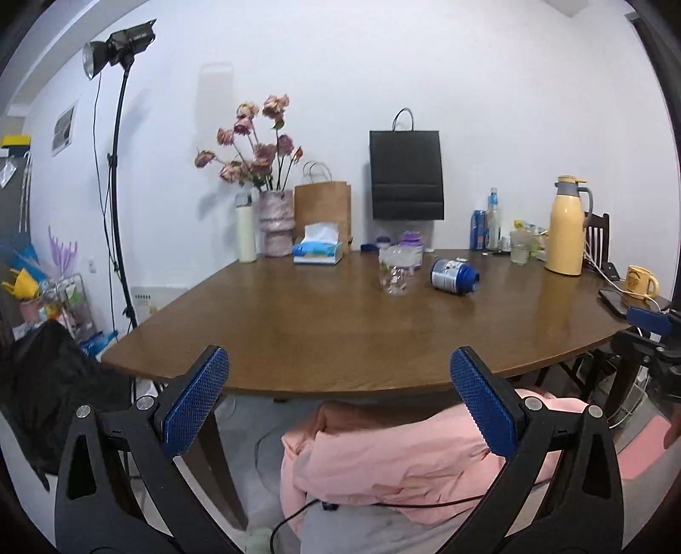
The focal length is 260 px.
Query: How far into the scene is the spot at [135, 286], counting from the camera?
Result: Approximately 109.1 centimeters
Query: Camera distance of the spot at [427, 244]?
Result: Approximately 102.2 centimeters
Query: Pick the farther one: the spot at [434, 455] or the spot at [508, 104].
Result: The spot at [508, 104]
Query: I want to know how far the spot at [525, 122] is from the spot at [158, 356].
Result: Approximately 150.7 centimeters
Query: The spot at [158, 356] closer than the spot at [525, 365]?
Result: No
Query: Given 40 centimeters, is the spot at [525, 122] nearer the camera than that?
Result: No
Query: The spot at [427, 244] is how far from the spot at [135, 286]?
Result: Approximately 146.1 centimeters
